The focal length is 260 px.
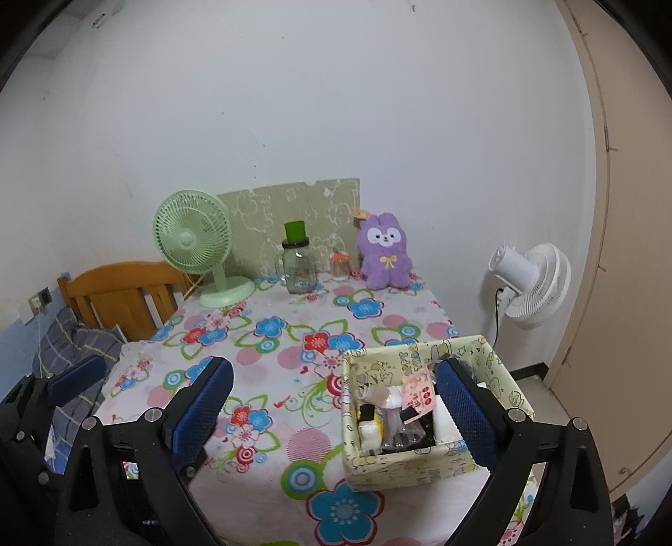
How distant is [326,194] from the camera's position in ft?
2.389

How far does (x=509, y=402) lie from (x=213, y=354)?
52.0cm

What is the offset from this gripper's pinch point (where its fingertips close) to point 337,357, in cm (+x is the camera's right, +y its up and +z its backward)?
(0.6, -9.0, -32.9)

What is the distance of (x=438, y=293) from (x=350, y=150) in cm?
56.3

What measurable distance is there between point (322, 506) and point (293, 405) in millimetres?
170

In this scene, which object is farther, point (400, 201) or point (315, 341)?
point (400, 201)

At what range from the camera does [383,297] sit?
2.102ft

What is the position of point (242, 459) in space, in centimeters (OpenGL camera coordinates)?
(-12.2, -22.8, -27.3)

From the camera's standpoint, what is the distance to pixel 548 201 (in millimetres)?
702

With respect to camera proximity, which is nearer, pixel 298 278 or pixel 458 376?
pixel 458 376

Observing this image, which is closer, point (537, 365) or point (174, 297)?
point (174, 297)

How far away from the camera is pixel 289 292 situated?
71.2 centimetres

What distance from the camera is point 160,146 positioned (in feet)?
2.046

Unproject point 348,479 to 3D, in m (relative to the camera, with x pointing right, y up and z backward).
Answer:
(0.015, -0.190, -0.206)

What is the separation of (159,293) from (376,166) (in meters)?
0.880

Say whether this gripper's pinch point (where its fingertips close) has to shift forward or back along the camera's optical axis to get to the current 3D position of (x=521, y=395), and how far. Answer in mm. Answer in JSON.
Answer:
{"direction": "forward", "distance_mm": 80}

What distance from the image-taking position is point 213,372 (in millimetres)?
97

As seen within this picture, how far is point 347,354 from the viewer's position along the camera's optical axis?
0.316 m

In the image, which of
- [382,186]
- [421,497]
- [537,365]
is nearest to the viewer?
[421,497]

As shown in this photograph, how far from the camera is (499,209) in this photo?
0.732 metres

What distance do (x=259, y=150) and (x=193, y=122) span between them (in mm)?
257

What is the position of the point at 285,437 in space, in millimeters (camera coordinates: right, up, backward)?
(-67, -206, -309)

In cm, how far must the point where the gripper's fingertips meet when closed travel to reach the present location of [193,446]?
8.1

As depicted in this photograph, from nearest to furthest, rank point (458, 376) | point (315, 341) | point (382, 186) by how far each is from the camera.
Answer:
1. point (458, 376)
2. point (315, 341)
3. point (382, 186)

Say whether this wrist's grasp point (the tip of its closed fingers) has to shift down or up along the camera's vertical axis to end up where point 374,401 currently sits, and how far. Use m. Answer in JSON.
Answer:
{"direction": "down", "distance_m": 0.092}

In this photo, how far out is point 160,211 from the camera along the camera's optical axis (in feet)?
1.671

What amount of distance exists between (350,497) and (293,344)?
322 millimetres
